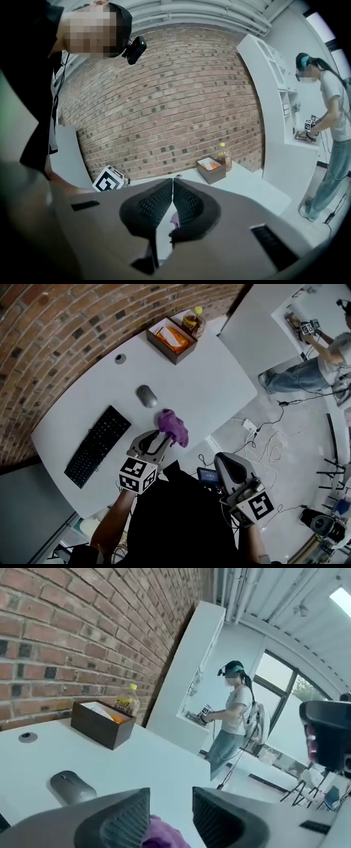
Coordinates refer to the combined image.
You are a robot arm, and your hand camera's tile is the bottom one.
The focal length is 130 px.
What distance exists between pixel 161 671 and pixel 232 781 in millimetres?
2155

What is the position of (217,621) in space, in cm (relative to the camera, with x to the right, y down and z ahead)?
(39.7, -84.0, 109.2)

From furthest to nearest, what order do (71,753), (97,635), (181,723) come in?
(181,723)
(97,635)
(71,753)

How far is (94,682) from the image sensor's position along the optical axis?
1.769 feet

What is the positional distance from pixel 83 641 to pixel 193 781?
651mm

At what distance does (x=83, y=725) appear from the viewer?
377 mm

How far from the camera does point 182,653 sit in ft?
3.840

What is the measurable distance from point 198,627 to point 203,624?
0.055 m

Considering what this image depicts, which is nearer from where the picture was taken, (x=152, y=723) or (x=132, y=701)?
(x=132, y=701)

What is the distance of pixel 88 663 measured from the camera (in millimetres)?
468

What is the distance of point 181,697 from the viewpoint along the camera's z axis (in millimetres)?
1203

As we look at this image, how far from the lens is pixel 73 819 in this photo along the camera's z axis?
0.040 m

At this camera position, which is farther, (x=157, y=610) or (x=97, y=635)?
(x=157, y=610)

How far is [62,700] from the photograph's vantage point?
1.326ft

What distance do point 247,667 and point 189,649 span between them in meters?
1.577

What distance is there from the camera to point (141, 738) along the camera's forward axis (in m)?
0.529

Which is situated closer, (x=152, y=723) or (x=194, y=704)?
(x=152, y=723)

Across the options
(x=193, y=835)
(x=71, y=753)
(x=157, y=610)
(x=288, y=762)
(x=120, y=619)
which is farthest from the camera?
(x=288, y=762)

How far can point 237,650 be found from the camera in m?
2.176

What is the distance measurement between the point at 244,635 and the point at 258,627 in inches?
11.78

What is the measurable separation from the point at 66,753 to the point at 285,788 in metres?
3.935

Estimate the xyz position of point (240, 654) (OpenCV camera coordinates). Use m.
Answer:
(1.191, -1.026, 2.175)

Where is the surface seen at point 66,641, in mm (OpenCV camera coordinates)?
(-365, -241, 336)
